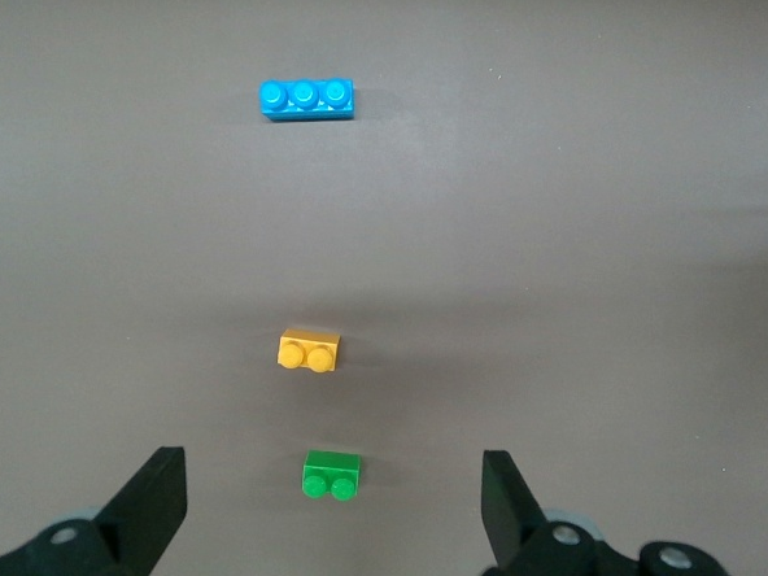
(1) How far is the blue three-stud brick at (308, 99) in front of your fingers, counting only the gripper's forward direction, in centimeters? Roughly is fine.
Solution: 36 cm.
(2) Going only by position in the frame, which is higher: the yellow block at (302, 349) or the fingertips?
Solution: The yellow block at (302, 349).
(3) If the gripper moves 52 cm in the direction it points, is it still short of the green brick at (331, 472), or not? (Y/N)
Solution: N.
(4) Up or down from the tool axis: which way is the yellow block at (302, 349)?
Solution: Down.
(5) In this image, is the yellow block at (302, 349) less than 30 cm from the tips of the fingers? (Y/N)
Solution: N.
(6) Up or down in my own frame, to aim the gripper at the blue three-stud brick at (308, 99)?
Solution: Up.
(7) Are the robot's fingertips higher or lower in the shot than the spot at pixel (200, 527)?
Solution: Higher.
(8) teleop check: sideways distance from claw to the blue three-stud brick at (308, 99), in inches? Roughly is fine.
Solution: Left 2 in.
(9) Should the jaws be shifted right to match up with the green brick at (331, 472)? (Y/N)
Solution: N.
